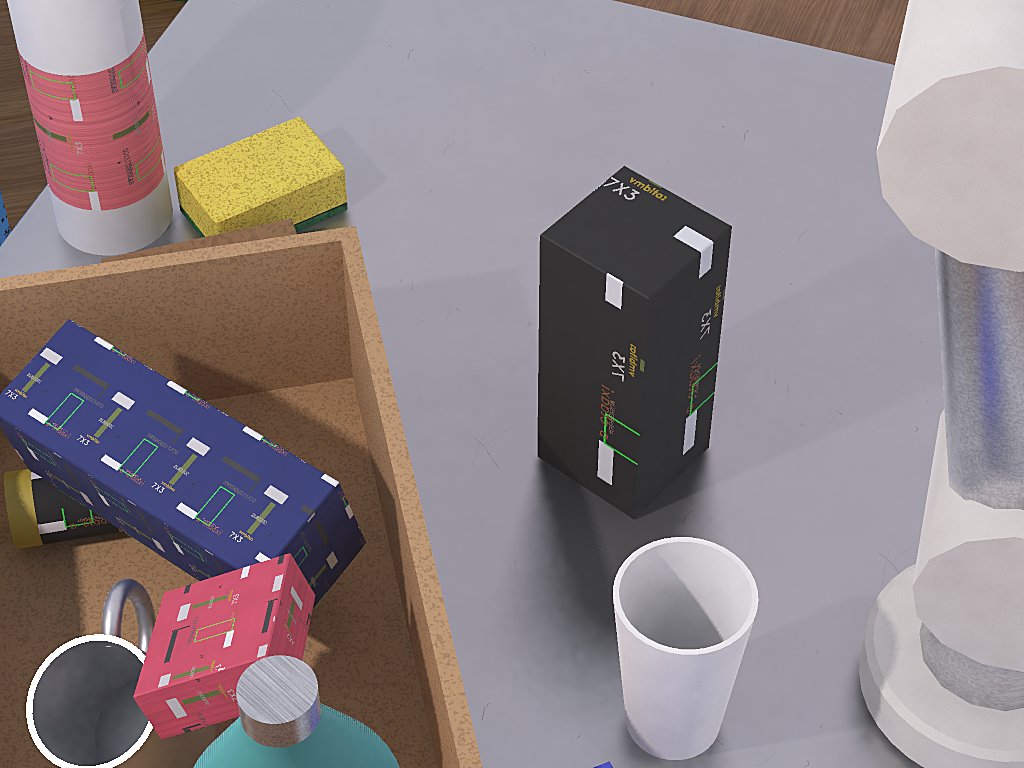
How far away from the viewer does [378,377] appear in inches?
44.78

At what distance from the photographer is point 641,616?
109.9 centimetres

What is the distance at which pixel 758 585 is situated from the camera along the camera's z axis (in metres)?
1.193

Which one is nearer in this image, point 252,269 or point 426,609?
point 426,609

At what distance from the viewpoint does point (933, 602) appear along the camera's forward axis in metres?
1.018

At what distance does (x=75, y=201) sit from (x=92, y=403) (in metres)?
0.254

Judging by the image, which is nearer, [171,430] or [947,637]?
[947,637]

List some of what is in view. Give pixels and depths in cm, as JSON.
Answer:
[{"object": "sponge", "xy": [263, 182], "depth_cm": 136.0}]

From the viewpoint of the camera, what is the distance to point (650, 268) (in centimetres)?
110.2

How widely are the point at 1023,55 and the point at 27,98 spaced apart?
1865mm

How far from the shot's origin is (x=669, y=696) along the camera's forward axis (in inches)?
41.81

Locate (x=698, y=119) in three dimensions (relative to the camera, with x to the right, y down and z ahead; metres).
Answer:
(0.129, -0.182, 1.459)

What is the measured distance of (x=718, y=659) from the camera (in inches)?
40.81

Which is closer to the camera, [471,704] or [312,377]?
[471,704]

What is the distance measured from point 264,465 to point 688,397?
253 millimetres

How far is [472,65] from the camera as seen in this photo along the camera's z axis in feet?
4.913

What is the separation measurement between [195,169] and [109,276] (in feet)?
0.639

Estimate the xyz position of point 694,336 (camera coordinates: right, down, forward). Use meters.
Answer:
(0.100, -0.026, 1.159)
